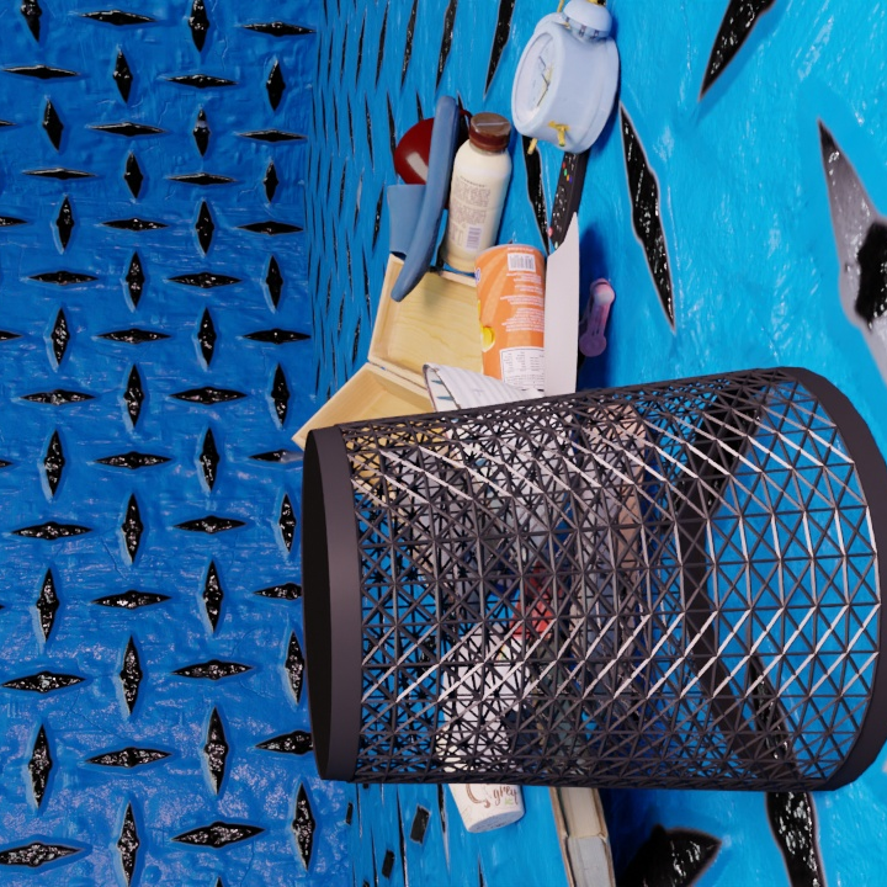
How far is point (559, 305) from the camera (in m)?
0.85
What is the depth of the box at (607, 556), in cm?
82.2
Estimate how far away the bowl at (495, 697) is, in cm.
100.4
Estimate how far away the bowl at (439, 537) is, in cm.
85.4
